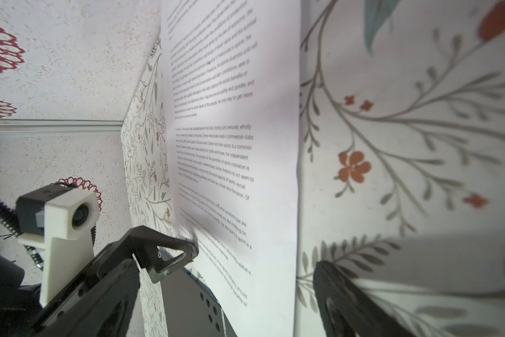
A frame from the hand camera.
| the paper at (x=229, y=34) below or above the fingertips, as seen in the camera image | above |
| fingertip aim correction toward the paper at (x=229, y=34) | right 0.4 centimeters and up 10.0 centimeters |
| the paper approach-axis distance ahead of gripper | 10.0 centimeters |
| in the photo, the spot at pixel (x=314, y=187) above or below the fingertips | above |
